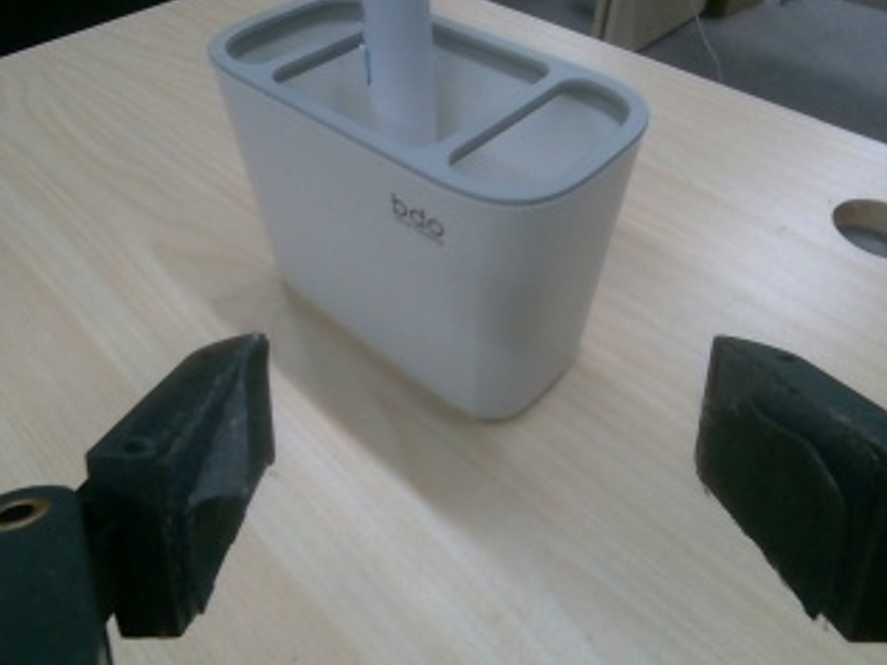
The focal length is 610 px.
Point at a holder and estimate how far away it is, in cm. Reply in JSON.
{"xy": [439, 203], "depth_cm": 16.4}
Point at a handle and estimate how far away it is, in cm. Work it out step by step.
Pixel: (397, 57)
Edges: (365, 69), (433, 64)
Apparent size = √((433 − 365)² + (69 − 64)²) = 68 px
Real size ≈ 2.3 cm
Depth = focal length × real size ÷ apparent size = 610 × 2.3 ÷ 68 = 20.6 cm
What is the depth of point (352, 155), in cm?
17.8
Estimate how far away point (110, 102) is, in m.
0.40
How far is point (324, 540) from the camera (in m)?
0.22
